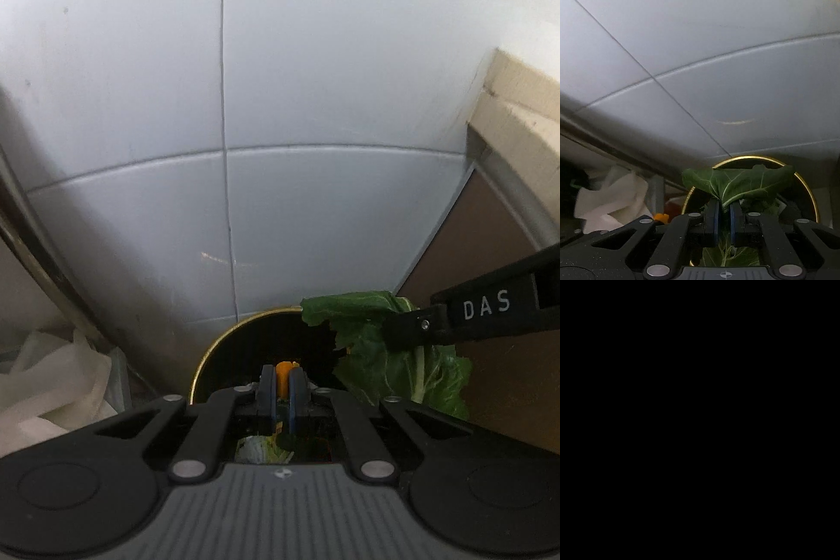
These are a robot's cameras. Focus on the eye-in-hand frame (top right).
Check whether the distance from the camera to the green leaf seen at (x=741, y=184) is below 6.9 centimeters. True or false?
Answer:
False.
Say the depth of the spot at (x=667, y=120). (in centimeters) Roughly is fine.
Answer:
33
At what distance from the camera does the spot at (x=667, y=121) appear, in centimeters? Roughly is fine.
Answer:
33
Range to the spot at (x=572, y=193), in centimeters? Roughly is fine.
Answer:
47
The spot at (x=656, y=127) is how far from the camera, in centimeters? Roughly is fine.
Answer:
35
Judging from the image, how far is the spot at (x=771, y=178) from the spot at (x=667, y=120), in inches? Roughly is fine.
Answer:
9
